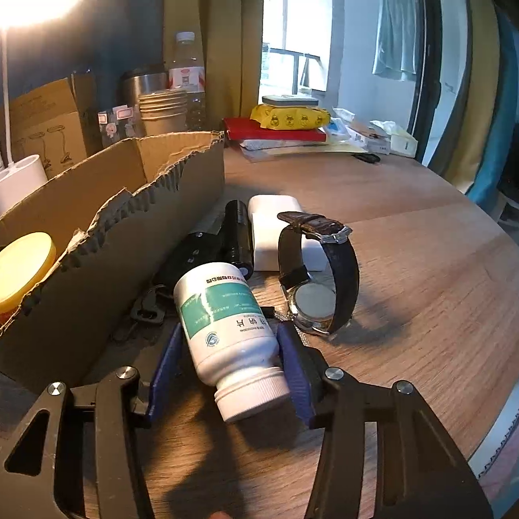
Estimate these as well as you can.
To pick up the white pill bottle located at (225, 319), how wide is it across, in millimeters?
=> About 38 mm.
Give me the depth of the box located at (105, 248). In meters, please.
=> Roughly 0.117 m from the viewpoint.
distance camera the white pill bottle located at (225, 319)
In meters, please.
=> It's 0.106 m away.
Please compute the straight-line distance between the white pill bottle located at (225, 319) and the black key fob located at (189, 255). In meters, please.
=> About 0.082 m, straight-line.
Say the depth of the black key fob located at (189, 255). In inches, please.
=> 7.0 in.
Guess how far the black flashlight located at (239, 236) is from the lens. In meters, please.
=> 0.193 m, roughly.
